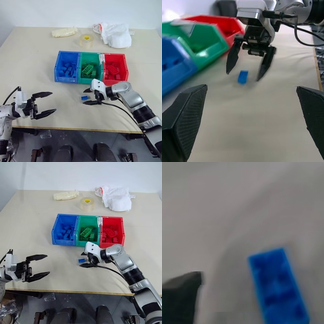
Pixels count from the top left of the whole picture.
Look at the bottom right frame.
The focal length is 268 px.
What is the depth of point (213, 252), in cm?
12.0
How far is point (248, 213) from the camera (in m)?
0.132
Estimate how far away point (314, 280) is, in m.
0.112
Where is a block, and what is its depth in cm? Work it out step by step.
Pixel: (279, 291)
Edge pixels: (257, 298), (298, 286)
Span in the image = √((298 - 257)² + (298 - 286)²) = 43 px
Physical span ≈ 1.6 cm
Depth = focal length · physical span / span in the image = 268 · 1.6 / 43 = 10.0 cm
